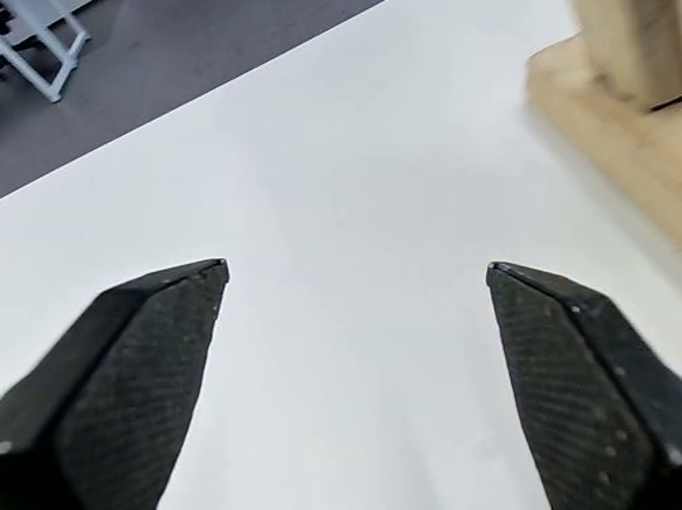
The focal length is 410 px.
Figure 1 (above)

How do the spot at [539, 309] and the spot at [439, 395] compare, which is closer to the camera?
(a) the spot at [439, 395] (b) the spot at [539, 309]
(b) the spot at [539, 309]
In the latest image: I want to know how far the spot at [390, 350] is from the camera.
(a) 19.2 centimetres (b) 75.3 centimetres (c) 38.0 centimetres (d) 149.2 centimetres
(a) 19.2 centimetres
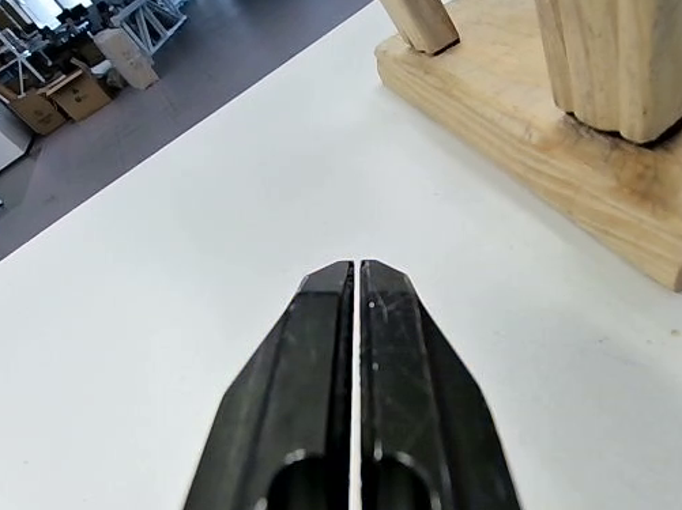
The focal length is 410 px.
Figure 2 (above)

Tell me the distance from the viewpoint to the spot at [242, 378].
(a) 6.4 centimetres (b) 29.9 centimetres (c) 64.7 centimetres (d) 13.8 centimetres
(a) 6.4 centimetres
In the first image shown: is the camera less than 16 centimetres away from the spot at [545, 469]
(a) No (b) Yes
(b) Yes
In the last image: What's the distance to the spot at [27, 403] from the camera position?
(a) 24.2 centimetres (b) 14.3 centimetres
(a) 24.2 centimetres
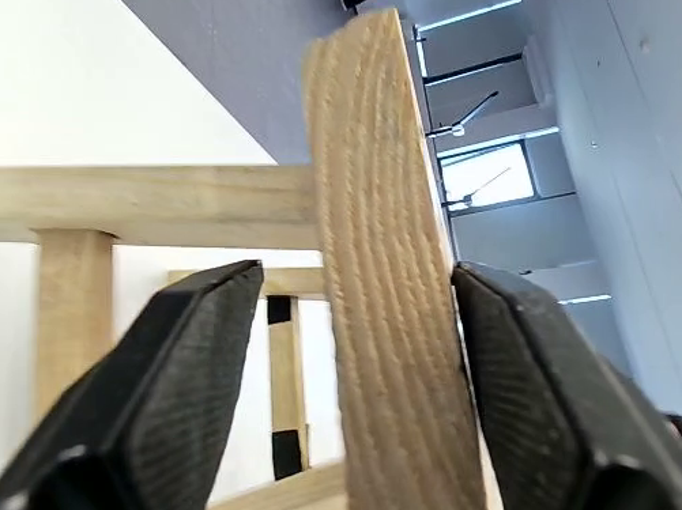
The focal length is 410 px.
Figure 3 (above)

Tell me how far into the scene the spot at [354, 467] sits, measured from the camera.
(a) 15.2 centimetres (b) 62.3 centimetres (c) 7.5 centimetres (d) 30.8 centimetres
(c) 7.5 centimetres
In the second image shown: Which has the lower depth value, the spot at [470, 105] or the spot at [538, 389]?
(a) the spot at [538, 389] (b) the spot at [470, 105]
(a) the spot at [538, 389]
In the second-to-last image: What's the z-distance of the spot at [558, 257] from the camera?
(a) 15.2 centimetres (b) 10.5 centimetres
(a) 15.2 centimetres
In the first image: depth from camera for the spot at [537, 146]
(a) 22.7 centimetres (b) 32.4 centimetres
(a) 22.7 centimetres
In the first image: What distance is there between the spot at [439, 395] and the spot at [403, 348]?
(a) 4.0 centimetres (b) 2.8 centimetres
(b) 2.8 centimetres
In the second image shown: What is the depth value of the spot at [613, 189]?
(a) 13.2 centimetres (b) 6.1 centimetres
(a) 13.2 centimetres
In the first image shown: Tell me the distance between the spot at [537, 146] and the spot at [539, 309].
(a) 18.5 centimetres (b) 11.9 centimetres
(a) 18.5 centimetres
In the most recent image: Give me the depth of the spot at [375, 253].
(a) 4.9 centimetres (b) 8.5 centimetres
(b) 8.5 centimetres
